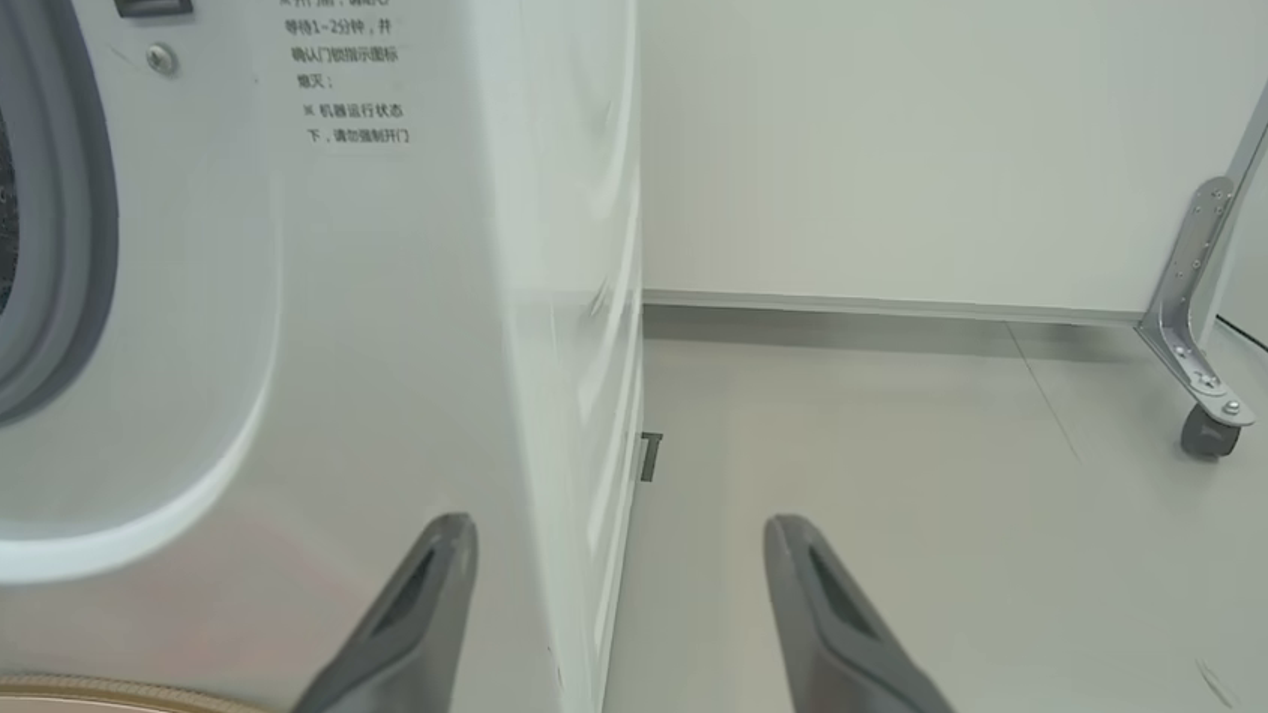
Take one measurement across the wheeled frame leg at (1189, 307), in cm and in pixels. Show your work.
Actual size ≈ 23.4 cm
Endpoints: (1182, 223), (1203, 456)
Size in the image = √((1203 − 1182)² + (456 − 223)²) = 234 px
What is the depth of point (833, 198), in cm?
75.2
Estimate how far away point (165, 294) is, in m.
0.246
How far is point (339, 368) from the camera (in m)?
0.235
